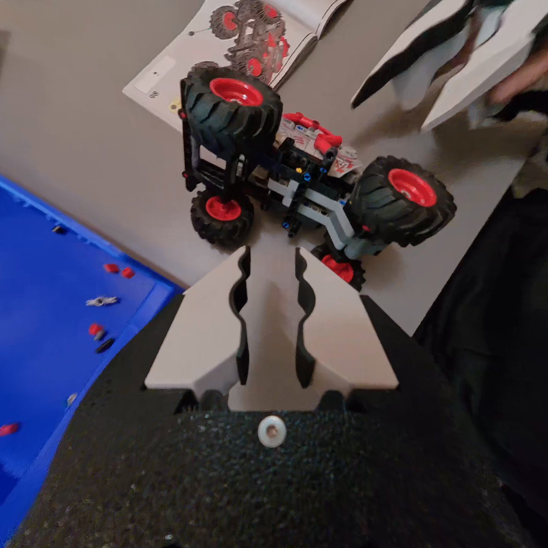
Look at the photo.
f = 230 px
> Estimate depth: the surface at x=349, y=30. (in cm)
That's 28.2 centimeters.
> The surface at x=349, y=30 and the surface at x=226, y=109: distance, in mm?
Roughly 294 millimeters.
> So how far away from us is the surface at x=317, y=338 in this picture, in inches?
The camera is 3.0 inches from the surface at x=317, y=338.
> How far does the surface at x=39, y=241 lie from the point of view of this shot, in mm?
About 215 millimeters.
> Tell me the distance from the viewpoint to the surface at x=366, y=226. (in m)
Around 0.137 meters.
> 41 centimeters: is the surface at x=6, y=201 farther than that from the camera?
No.
